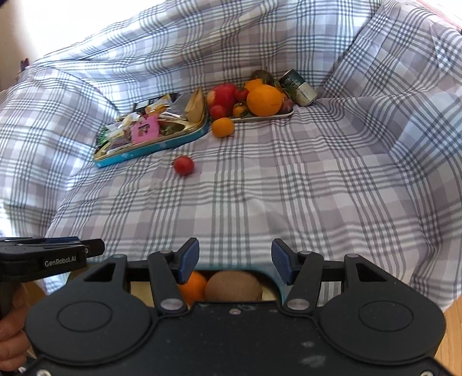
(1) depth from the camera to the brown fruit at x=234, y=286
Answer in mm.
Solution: 196 millimetres
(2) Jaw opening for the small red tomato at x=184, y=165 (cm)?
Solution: 3.6 centimetres
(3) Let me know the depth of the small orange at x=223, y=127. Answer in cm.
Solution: 40.6 centimetres
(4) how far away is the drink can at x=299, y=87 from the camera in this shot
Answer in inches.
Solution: 18.2 inches
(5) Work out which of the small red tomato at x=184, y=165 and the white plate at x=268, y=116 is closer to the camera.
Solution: the small red tomato
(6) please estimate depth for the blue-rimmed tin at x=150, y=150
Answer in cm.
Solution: 43.0 centimetres
